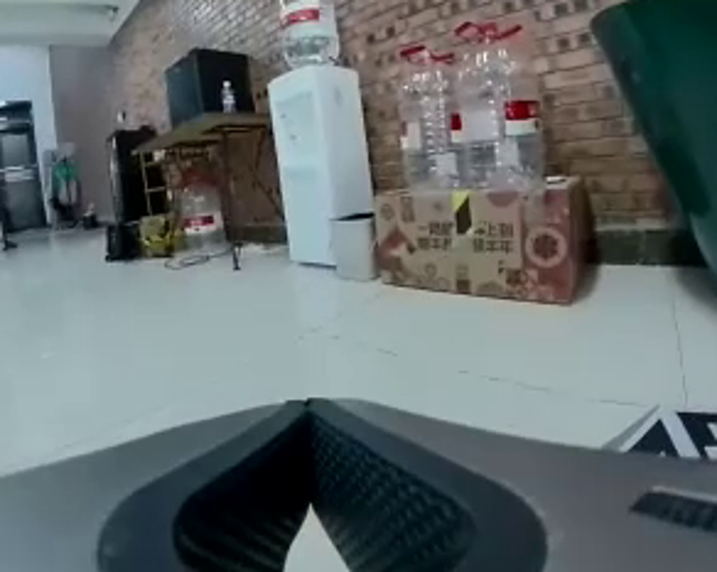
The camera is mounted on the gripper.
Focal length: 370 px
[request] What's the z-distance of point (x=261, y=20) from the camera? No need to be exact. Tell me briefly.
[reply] 1.8 metres from the camera.
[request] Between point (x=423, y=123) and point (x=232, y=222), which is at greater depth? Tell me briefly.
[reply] Point (x=232, y=222) is the farther one.
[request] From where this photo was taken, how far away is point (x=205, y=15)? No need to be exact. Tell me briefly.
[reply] That's 2.1 metres.
